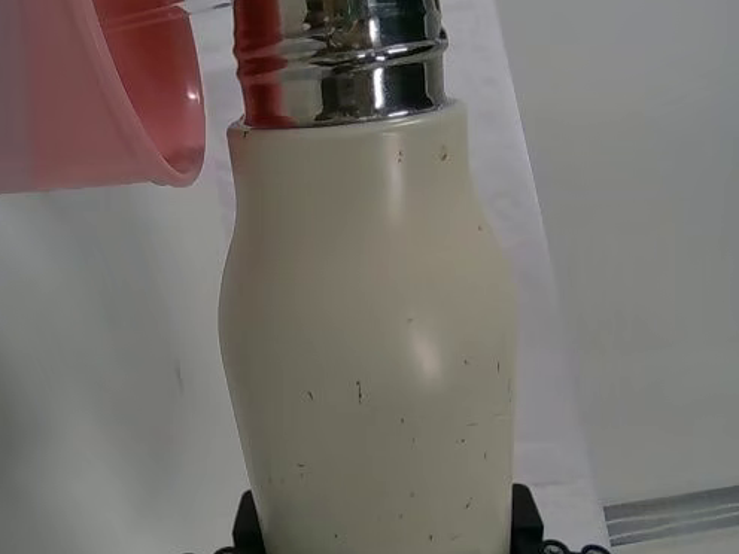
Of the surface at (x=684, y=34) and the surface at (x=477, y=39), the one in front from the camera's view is the surface at (x=477, y=39).
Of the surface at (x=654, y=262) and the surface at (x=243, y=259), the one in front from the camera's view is the surface at (x=243, y=259).
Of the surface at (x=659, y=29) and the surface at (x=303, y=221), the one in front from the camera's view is the surface at (x=303, y=221).
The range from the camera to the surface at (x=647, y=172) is 29.6 inches.
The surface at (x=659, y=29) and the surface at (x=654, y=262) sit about 11.4 inches from each other.
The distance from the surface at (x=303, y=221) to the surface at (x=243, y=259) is 0.7 inches.
